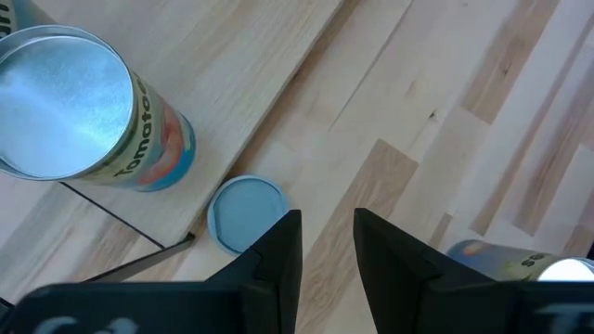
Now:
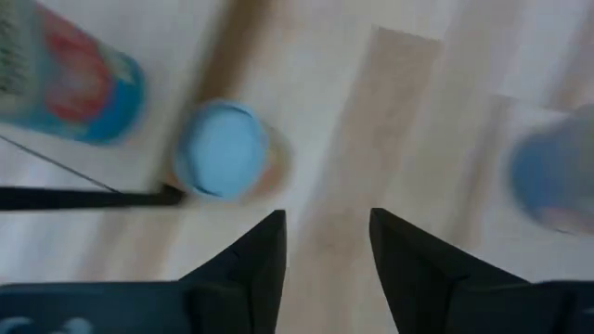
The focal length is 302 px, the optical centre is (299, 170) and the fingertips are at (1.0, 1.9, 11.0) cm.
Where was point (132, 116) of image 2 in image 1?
[182, 175]
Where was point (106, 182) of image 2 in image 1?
[151, 234]
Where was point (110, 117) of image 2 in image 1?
[169, 178]
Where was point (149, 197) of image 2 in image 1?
[179, 245]
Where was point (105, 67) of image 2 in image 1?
[181, 141]
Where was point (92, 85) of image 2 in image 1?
[171, 158]
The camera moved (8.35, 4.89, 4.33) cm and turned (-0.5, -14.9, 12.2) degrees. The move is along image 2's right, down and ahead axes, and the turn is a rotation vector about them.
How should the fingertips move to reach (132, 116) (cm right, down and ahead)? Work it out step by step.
Match in image 1: (182, 175)
Lens distortion: small
Corrected for the turn = (182, 175) rotated by (0.5, 14.9, -12.2) degrees = (268, 187)
Parallax in x = 268 - 132 = 136 px
Pixels from centre = 268 - 299 = -31 px
Depth = (focal length × move right - pixels from centre × move ahead) / parallax = (302 × 8.35 - (-31) × 4.33) / 136 = (2521.7 - (-134.23)) / 136 = 2655.93 / 136 = 19.5 cm
Right of the camera = (x - centre x) × depth / focal length = (132 - 299) × 19.5 / 302 = -10.8 cm
Down from the camera = (y - centre y) × depth / focal length = (116 - 170) × 19.5 / 302 = -3.5 cm
From the fingertips = (right, down, depth) - fingertips = (-10.8, -3.5, 19.5) - (1.0, 1.9, 11.0) = (-11.8, -5.4, 8.5) cm
Between the fingers? no
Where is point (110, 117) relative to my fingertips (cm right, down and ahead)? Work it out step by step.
Match in image 1: (169, 178)
Lens distortion: small
Corrected for the turn = (169, 178) rotated by (0.5, 14.9, -12.2) degrees = (258, 192)
Parallax in x = 258 - 110 = 148 px
Pixels from centre = 258 - 299 = -41 px
Depth = (focal length × move right - pixels from centre × move ahead) / parallax = (302 × 8.35 - (-41) × 4.33) / 148 = (2521.7 - (-177.53)) / 148 = 2699.23 / 148 = 18.2 cm
Right of the camera = (x - centre x) × depth / focal length = (110 - 299) × 18.2 / 302 = -11.4 cm
Down from the camera = (y - centre y) × depth / focal length = (117 - 170) × 18.2 / 302 = -3.2 cm
From the fingertips = (right, down, depth) - fingertips = (-11.4, -3.2, 18.2) - (1.0, 1.9, 11.0) = (-12.4, -5.1, 7.2) cm
Between the fingers? no
